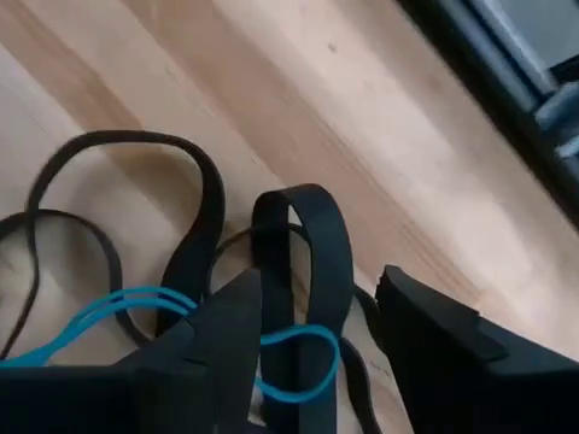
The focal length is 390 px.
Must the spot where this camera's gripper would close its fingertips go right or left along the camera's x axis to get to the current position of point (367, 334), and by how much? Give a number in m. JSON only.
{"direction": "right", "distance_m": 0.023}

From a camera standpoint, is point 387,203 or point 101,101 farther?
point 387,203

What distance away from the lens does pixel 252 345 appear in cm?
8.8

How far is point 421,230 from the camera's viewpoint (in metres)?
0.175

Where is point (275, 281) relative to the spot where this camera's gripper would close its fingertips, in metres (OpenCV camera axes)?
(-0.015, 0.006, 0.045)

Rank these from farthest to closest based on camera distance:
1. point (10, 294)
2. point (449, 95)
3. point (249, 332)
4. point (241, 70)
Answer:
point (449, 95)
point (241, 70)
point (10, 294)
point (249, 332)

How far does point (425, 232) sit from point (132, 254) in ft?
0.405

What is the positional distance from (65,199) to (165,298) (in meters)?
0.052

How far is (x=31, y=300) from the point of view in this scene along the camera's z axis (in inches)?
5.44

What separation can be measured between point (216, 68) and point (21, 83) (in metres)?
0.072

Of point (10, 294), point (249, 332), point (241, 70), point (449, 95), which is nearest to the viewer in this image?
point (249, 332)

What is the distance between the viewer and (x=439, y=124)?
0.590ft

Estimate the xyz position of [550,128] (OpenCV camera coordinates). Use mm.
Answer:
(111, -38, 166)

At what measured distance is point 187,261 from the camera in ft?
0.457

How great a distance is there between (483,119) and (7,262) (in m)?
0.207

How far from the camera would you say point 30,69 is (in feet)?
0.469

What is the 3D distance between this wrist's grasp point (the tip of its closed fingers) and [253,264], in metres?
0.053

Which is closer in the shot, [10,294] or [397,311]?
[397,311]

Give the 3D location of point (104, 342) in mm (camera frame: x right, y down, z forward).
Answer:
(-68, 46, 143)

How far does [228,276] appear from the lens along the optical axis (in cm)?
15.5

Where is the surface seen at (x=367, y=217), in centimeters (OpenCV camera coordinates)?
(3.4, 0.0, 16.9)

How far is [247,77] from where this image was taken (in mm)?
161

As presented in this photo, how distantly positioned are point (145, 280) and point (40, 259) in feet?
0.122

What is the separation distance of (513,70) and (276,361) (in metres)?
0.161

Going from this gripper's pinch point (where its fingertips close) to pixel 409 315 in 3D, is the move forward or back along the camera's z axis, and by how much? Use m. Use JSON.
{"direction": "back", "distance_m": 0.028}

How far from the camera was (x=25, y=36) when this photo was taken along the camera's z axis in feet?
0.470

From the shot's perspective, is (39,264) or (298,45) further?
(298,45)
